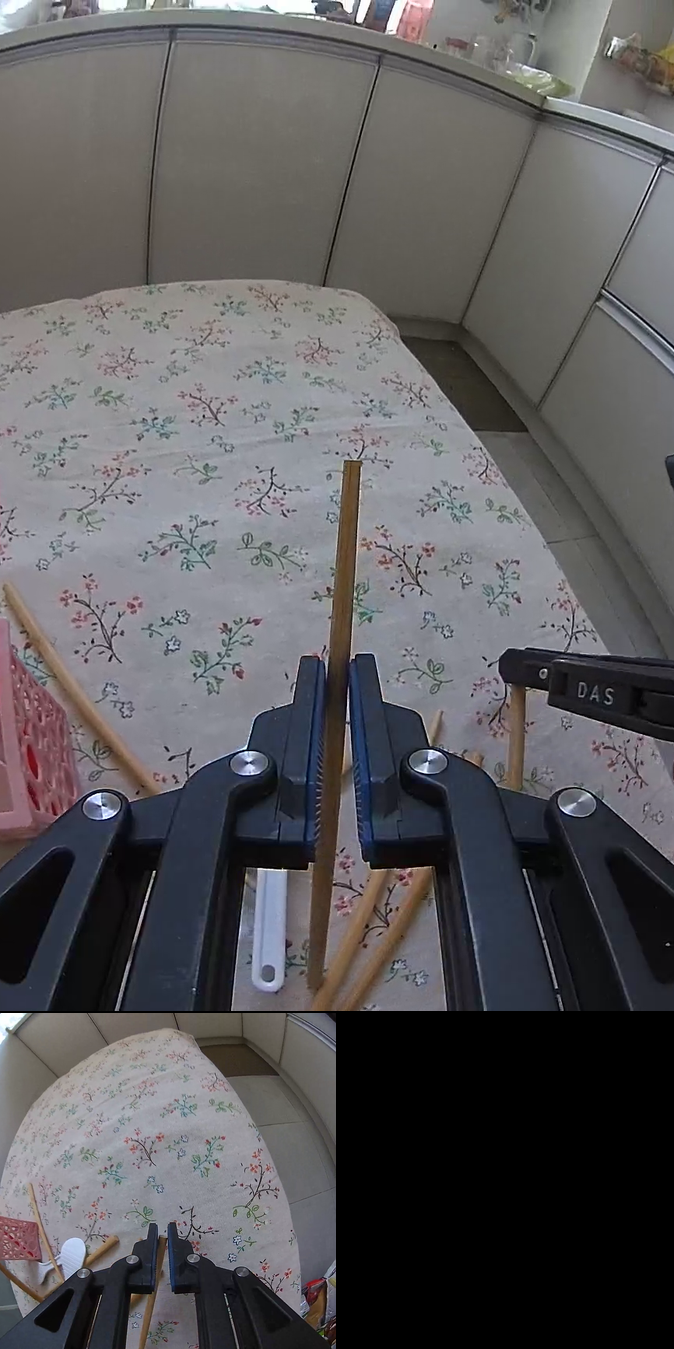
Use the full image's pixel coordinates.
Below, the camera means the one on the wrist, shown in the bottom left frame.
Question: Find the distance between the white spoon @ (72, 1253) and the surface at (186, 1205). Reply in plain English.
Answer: approx 160 millimetres

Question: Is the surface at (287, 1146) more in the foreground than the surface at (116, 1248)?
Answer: No

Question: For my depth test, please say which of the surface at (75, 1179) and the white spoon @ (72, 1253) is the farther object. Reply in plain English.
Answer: Probably the surface at (75, 1179).

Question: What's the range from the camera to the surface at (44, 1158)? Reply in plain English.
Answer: The camera is 255 millimetres from the surface at (44, 1158).

